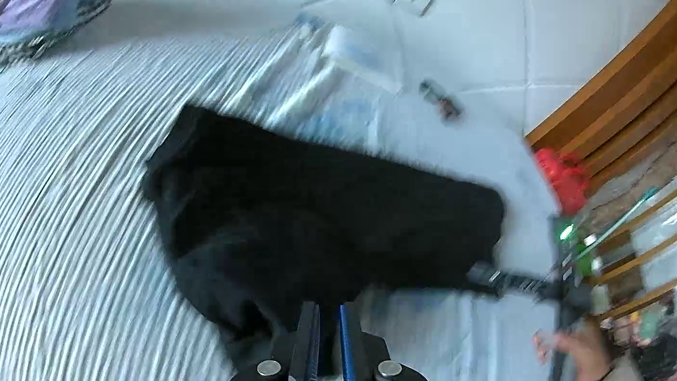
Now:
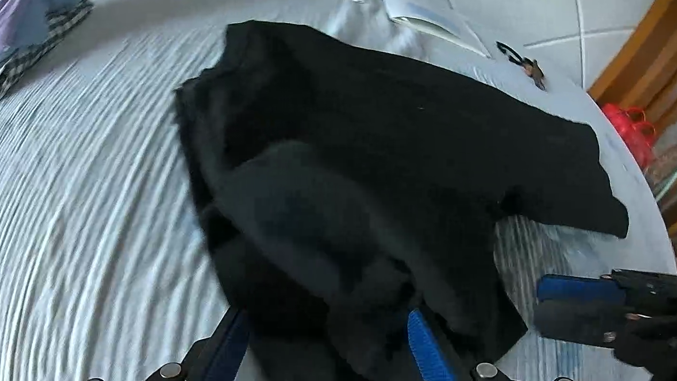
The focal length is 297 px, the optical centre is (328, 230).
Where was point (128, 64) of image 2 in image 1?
[129, 64]
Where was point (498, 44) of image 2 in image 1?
[423, 81]
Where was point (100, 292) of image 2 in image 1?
[88, 192]
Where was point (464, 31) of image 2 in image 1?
[388, 71]
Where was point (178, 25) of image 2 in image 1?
[167, 40]
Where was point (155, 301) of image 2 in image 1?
[116, 200]
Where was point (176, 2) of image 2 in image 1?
[171, 17]
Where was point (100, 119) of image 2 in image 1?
[105, 99]
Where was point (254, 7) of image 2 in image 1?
[222, 35]
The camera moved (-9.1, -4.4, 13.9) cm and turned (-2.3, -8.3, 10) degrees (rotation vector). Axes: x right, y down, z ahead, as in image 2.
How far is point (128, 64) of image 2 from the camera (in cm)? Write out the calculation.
Same point in image 1: (129, 64)
Lens distortion: too large to triangulate
Estimated depth ~ 21.2 cm
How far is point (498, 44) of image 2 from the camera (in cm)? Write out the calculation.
Same point in image 1: (423, 81)
Lens distortion: too large to triangulate
Estimated depth ~ 41.8 cm
